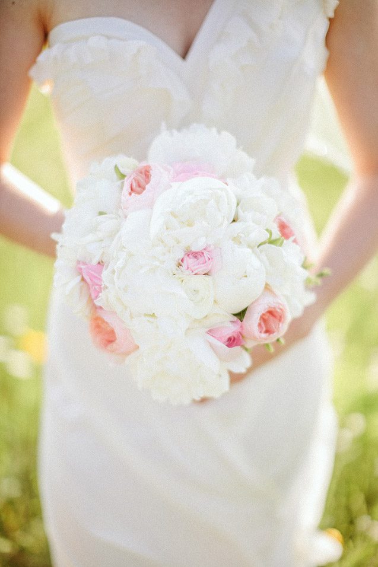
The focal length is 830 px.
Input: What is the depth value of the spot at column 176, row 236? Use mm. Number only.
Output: 797
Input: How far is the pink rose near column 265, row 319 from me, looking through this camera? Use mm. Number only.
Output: 827
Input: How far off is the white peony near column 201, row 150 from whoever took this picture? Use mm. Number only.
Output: 904
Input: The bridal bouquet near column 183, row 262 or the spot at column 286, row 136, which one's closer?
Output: bridal bouquet near column 183, row 262
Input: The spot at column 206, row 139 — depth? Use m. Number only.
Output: 0.912
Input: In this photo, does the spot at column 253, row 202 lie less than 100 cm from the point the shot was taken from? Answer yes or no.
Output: yes
